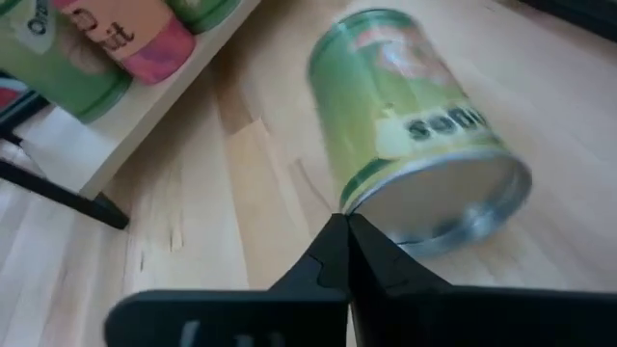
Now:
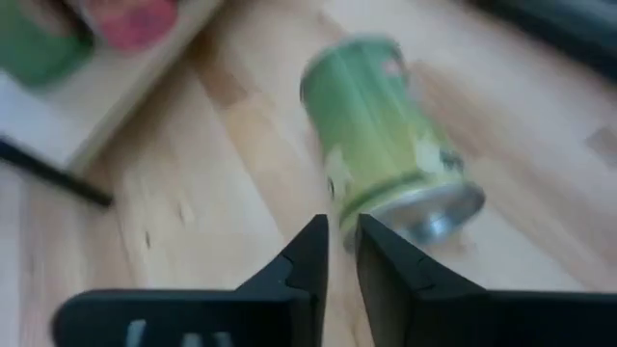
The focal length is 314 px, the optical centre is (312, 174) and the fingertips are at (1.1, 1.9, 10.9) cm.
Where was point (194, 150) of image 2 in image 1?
[196, 175]
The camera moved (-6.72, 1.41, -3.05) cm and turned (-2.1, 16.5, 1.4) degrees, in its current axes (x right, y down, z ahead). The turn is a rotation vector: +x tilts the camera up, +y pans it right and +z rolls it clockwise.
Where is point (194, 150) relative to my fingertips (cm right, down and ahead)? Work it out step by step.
Match in image 1: (196, 175)
Lens distortion: small
With the camera's turn undone = (196, 175) rotated by (2.1, -16.5, -1.4) degrees = (77, 167)
Shift in x = 77 − 194 = -117 px
Pixels from centre = 77 − 312 = -235 px
Depth = (focal length × move right − pixels from centre × move ahead) / shift = (314 × (-6.72) − (-235) × (-3.05)) / (-117) = (-2110.08 − 716.75) / (-117) = -2826.83 / (-117) = 24.2 cm
Right of the camera = (x − centre x) × depth / focal length = (194 − 312) × 24.2 / 314 = -9.1 cm
Down from the camera = (y − centre y) × depth / focal length = (150 − 174) × 24.2 / 314 = -1.8 cm
Offset = (right, down, depth) − fingertips = (-9.1, -1.8, 24.2) − (1.1, 1.9, 10.9) = (-10.2, -3.7, 13.3) cm
Between the fingers? no
